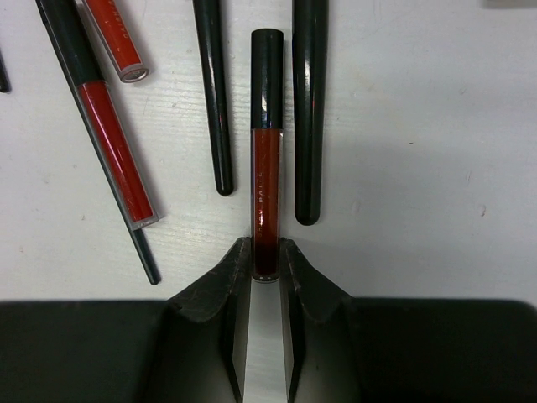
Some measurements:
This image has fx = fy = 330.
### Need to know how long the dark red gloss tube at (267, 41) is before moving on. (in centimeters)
10.2 cm

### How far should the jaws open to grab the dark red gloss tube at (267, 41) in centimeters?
1.2 cm

